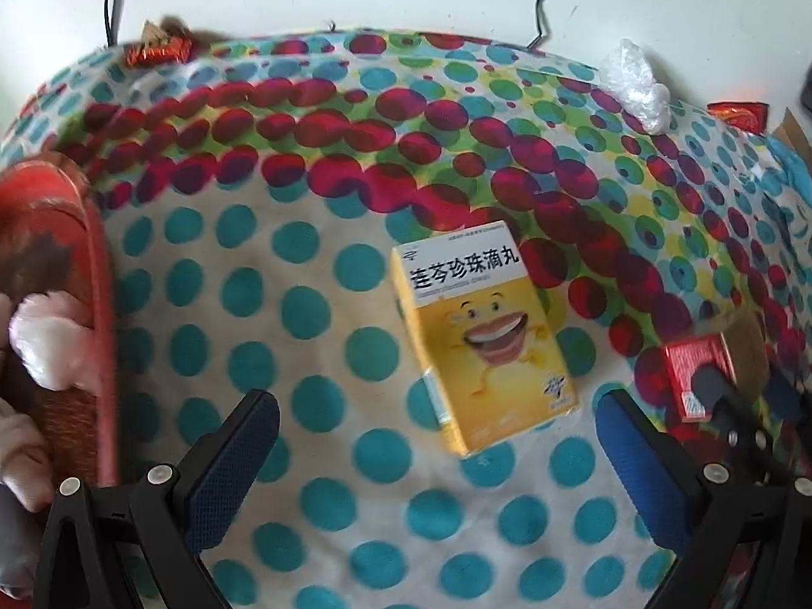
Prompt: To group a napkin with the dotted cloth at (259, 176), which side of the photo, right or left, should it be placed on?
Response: Left

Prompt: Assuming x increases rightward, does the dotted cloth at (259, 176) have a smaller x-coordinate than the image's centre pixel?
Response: Yes

